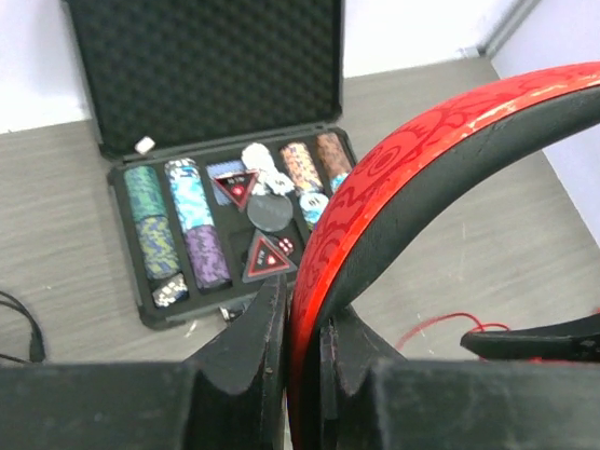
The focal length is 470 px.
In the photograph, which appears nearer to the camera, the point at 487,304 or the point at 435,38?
the point at 487,304

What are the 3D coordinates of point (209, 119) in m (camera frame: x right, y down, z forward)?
(-0.120, -0.141, 0.627)

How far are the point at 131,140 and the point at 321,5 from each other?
302 mm

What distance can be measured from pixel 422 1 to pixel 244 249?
495mm

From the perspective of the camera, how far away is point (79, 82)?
0.636 metres

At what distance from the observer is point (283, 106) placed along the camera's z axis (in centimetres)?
65.9

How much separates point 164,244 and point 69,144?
227 mm

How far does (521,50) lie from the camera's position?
865 millimetres

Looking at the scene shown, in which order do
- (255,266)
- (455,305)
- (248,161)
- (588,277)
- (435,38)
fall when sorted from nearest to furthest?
(255,266) < (248,161) < (455,305) < (588,277) < (435,38)

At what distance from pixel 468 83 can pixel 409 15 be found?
18.9cm

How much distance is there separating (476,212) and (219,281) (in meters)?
0.438

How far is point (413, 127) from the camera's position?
105 mm

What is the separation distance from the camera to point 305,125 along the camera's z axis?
2.213ft

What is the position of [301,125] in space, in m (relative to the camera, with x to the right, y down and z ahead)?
(0.003, -0.142, 0.674)

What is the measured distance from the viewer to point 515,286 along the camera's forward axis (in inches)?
28.03

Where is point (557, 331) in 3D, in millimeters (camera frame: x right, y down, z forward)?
(187, 78, 332)

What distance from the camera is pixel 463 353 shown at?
649 millimetres

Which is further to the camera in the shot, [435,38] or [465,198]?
[435,38]

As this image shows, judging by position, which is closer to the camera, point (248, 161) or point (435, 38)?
point (248, 161)

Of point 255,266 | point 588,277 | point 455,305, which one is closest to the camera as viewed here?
point 255,266

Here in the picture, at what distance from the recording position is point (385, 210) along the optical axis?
9.8 cm

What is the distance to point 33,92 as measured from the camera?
623mm

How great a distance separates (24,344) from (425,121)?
57.1cm
